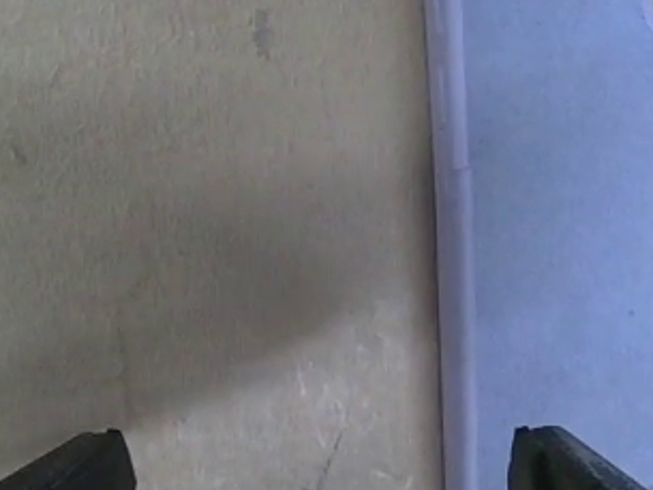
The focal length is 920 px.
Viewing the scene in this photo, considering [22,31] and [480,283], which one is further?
[480,283]

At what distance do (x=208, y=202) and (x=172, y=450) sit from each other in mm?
47

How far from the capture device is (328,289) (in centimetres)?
17.7

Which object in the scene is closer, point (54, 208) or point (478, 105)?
point (54, 208)

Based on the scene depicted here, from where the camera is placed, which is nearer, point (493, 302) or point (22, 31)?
point (22, 31)

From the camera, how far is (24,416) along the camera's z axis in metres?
0.162

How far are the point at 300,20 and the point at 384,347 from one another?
0.065m

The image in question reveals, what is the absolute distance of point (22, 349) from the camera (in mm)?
159

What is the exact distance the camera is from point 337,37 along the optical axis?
16.8 centimetres

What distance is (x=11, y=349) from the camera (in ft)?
0.520

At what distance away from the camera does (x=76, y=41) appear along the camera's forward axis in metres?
0.153

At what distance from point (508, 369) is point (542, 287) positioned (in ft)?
0.061

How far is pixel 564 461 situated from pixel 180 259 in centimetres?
7.6

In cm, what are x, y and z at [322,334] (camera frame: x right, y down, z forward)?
(-0.1, 1.8, 17.8)

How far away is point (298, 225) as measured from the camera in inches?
6.78

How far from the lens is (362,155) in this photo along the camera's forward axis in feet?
0.571

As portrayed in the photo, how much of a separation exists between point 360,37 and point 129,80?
4.2 cm

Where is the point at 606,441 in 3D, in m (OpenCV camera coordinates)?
(0.064, 0.045, 0.206)

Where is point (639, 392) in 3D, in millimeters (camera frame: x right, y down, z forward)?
(72, 34, 206)

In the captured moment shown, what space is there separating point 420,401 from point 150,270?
6.3 cm

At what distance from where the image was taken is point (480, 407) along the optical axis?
19.3 cm
